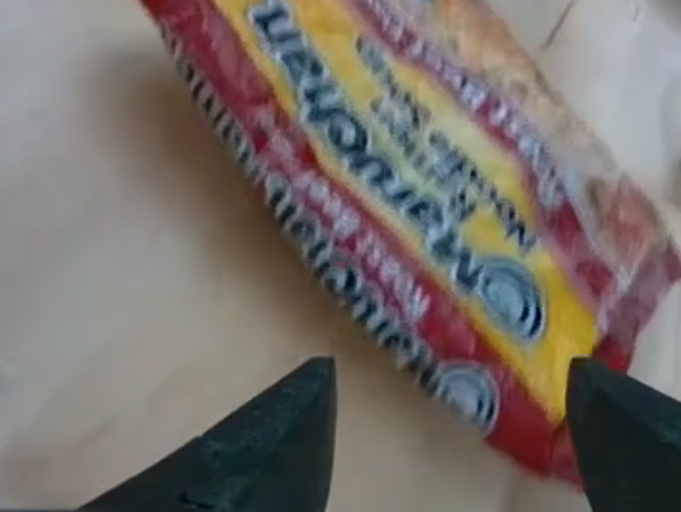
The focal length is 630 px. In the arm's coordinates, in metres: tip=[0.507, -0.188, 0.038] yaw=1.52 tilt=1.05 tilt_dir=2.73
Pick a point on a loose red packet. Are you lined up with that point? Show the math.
Loose red packet: pixel (411, 211)
Where the gripper would land, going straight down: (364, 438)
Gap right in the image ≈ -0.003 m
Gap up in the image ≈ 0.043 m
Image right, in the arm's axes = (cos(yaw), sin(yaw)) = (cos(1.52), sin(1.52)) = (0.051, 0.999)
Image up, in the arm's axes = (-sin(yaw), cos(yaw)) = (-0.999, 0.051)
Move = gap right × image right + gap up × image up = -0.003 × (0.051, 0.999) + 0.043 × (-0.999, 0.051) = (-0.043, -0.001) m
Target = tip + move = (0.507, -0.188) + (-0.043, -0.001) = (0.464, -0.189) m
Length of the move = √((-0.043)² + (-0.001)²) = 0.043 m
Lined up (within 0.02 m)? 0.043 ≥ 0.02, so no
